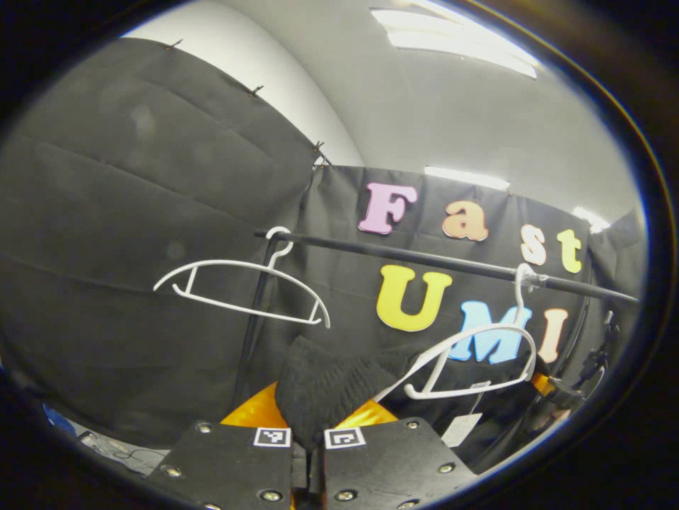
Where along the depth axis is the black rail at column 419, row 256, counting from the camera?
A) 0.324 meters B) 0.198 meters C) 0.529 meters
A)

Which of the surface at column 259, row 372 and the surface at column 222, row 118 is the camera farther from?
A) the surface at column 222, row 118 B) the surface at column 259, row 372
B)

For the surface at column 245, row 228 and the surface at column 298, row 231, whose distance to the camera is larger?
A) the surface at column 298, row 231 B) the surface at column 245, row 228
A)

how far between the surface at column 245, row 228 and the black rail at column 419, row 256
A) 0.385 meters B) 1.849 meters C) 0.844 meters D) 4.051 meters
C)

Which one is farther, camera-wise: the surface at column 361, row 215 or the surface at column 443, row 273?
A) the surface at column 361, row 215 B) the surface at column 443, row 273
A)

